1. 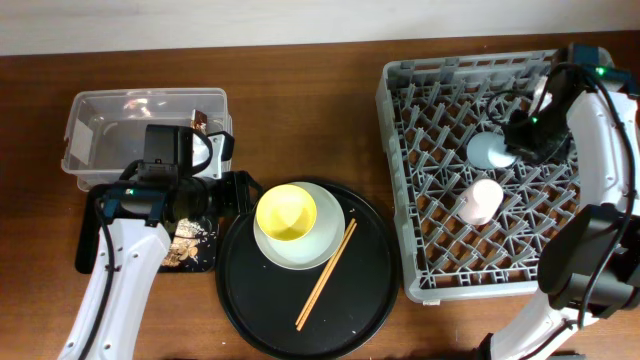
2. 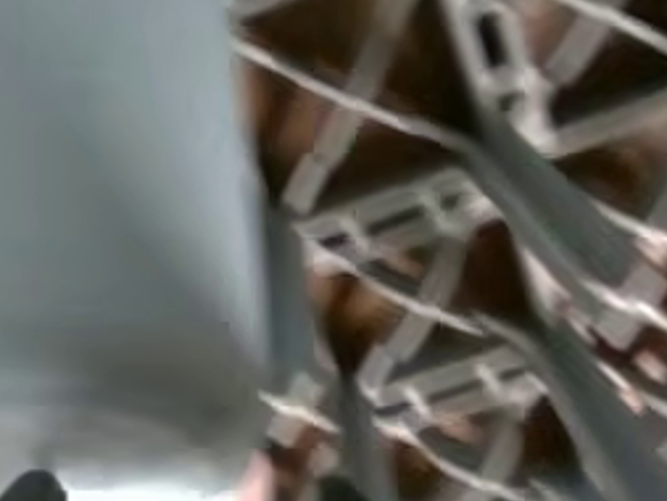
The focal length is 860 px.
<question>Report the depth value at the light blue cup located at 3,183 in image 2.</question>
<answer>I'd say 4 in.</answer>
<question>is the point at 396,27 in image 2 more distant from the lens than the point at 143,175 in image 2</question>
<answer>yes</answer>
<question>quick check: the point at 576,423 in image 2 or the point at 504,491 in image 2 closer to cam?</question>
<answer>The point at 576,423 in image 2 is in front.</answer>
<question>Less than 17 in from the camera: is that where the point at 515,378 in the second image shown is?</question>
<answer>yes</answer>
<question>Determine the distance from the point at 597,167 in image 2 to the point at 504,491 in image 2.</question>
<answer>Close to 3 in.</answer>
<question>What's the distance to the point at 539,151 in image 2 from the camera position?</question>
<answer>Depth: 7 in.</answer>
